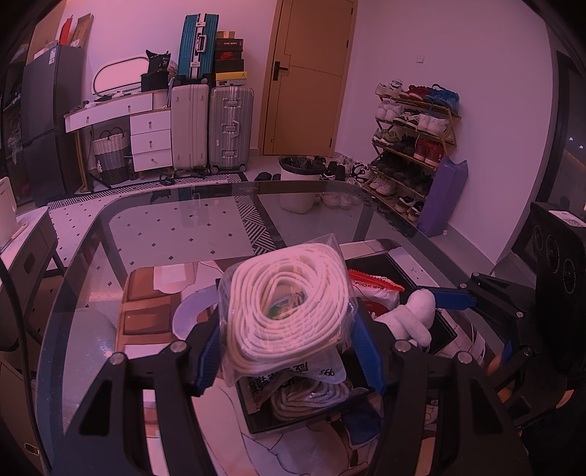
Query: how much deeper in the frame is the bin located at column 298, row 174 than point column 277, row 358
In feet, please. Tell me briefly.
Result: About 4 ft further away.
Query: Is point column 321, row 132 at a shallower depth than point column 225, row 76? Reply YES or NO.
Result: NO.
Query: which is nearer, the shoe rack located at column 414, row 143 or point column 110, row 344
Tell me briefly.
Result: Point column 110, row 344, I think.
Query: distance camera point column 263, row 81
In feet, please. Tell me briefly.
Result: 6 ft from the camera.
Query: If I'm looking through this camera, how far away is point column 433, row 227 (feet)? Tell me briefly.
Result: Looks like 4 ft.
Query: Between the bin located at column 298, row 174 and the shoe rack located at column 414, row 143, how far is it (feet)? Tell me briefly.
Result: 3 ft or so.
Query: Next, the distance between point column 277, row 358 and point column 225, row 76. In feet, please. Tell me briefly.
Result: Just about 6 ft.
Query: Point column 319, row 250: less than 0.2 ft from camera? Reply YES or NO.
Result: NO.
